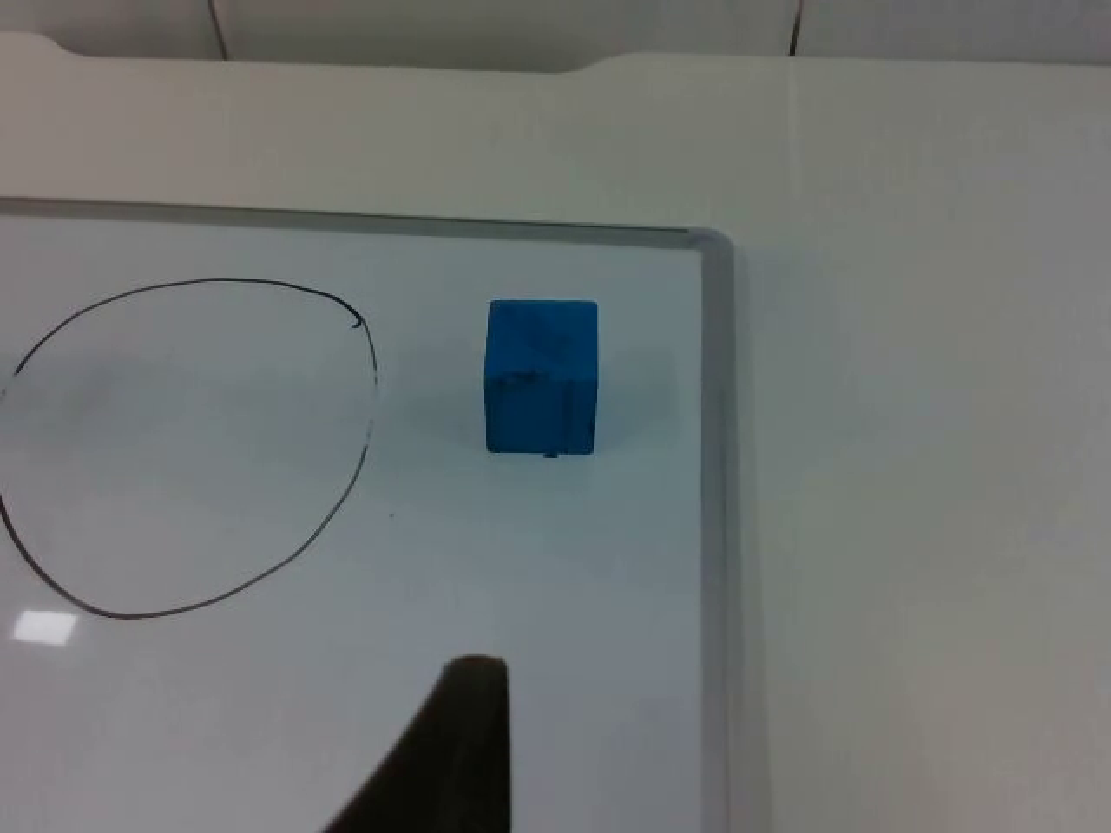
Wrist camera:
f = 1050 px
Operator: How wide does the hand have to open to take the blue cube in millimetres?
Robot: Looks like 48 millimetres.
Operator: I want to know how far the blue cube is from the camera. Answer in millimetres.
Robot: The camera is 446 millimetres from the blue cube.
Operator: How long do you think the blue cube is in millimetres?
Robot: Roughly 69 millimetres at its longest.
